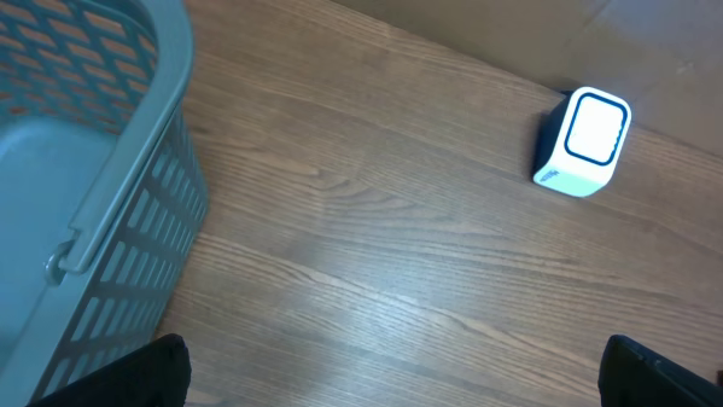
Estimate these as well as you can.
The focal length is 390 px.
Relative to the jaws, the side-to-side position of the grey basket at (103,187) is 0.142 m to the left.
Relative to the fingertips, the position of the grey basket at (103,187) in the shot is higher.
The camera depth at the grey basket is 0.194 m.
